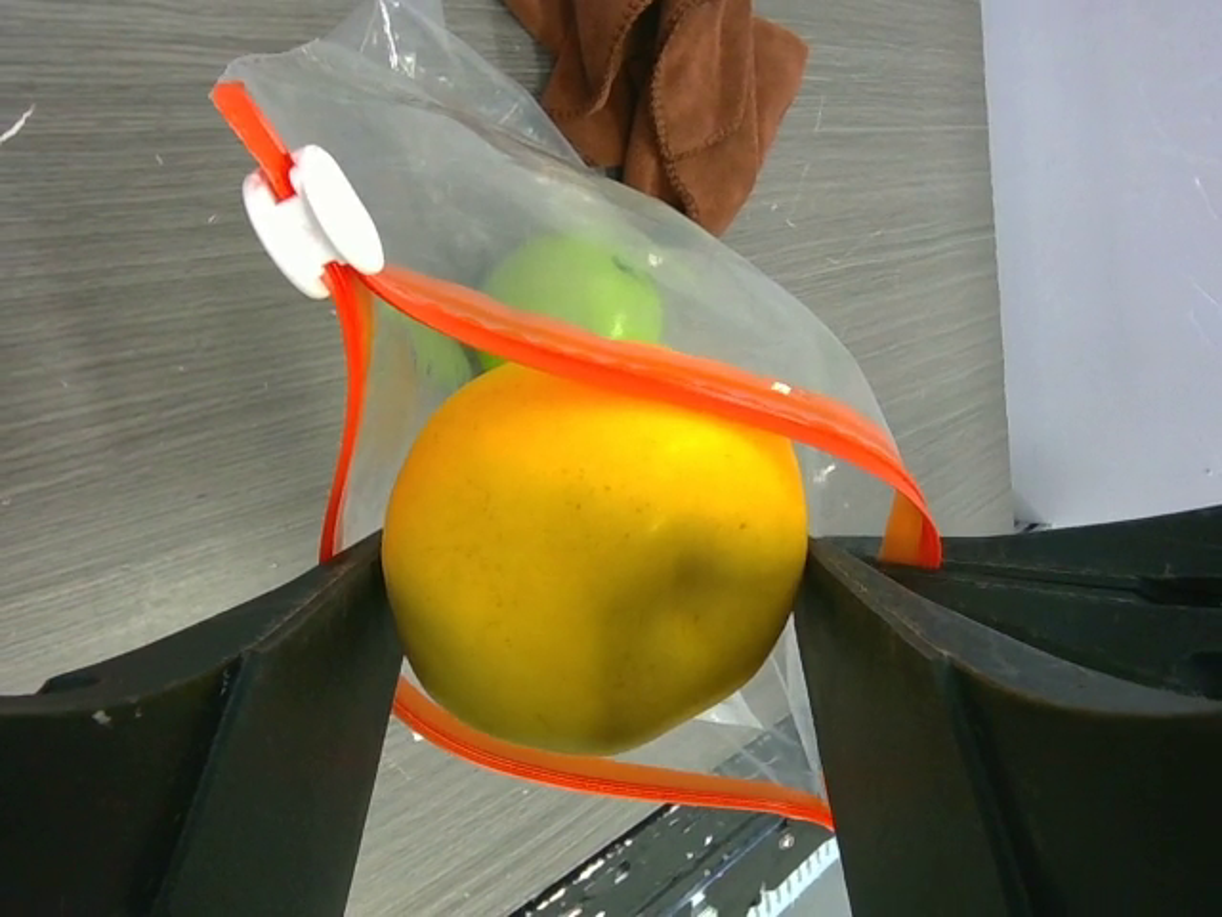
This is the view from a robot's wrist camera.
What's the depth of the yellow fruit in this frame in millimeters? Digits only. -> 116
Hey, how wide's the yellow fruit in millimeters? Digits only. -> 70
